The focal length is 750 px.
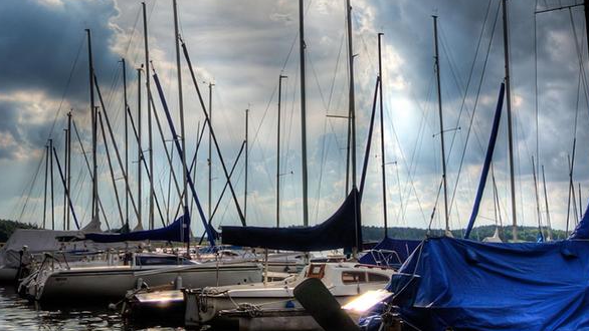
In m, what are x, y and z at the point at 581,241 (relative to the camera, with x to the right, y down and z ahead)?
(6.95, 1.84, 19.11)

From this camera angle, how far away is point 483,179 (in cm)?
3050

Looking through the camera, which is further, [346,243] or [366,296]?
[346,243]

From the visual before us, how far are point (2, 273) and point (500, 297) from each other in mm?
55950

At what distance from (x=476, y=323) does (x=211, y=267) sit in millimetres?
23978

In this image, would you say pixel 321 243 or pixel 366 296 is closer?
pixel 366 296

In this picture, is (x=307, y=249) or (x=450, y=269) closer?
(x=450, y=269)

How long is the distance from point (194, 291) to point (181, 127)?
67.8ft

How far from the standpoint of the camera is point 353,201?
31.7m

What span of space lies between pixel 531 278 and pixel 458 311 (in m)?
2.42

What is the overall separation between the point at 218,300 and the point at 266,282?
5803 mm

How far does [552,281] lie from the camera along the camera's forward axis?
18.0m

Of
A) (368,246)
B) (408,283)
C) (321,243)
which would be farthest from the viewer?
(368,246)

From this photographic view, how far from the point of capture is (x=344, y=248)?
33.4 meters

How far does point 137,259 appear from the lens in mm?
45499

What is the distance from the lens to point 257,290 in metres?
27.7

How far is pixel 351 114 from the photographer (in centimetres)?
4074

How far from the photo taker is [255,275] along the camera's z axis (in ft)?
126

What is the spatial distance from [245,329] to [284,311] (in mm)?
1569

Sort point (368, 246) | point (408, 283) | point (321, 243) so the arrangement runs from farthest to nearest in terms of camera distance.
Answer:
1. point (368, 246)
2. point (321, 243)
3. point (408, 283)

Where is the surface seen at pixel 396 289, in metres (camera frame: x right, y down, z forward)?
(2.21, 2.74, 17.02)

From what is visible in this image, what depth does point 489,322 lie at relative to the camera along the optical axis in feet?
54.8

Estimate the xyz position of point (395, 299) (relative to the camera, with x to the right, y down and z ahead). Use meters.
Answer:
(2.18, 2.94, 16.94)
